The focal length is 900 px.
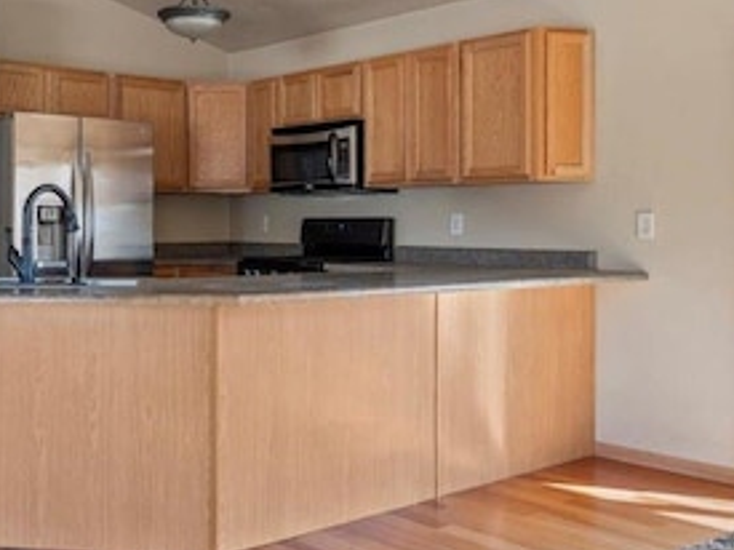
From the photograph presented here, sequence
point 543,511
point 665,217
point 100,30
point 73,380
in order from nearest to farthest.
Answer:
point 73,380 < point 543,511 < point 665,217 < point 100,30

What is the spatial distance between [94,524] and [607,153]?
10.00ft

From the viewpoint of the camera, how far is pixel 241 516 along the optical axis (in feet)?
10.3

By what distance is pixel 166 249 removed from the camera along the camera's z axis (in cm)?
642

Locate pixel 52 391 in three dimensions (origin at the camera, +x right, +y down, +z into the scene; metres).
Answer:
(-1.09, 0.41, 3.04)

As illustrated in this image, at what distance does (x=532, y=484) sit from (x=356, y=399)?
1.11 metres

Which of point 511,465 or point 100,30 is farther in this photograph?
point 100,30

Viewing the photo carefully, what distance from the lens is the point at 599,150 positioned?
4.73 metres

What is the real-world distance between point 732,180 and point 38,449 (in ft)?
10.4

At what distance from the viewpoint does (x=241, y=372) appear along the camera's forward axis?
312cm

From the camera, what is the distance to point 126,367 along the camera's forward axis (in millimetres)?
3048

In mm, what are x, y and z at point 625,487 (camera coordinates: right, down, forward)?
(1097, 915, 4241)

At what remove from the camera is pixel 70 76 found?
5.47 meters

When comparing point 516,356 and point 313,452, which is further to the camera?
point 516,356

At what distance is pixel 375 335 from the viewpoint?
3.59 metres

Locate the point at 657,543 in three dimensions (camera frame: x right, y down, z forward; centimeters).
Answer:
(101, 94, 349)

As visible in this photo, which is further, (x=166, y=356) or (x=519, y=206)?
(x=519, y=206)

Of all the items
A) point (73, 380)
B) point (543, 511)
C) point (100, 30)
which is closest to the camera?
point (73, 380)

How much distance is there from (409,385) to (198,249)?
3262 mm

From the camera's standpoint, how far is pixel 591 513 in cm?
381

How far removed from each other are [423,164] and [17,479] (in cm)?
280

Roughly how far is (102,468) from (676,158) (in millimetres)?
2978

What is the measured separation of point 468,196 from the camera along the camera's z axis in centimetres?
527
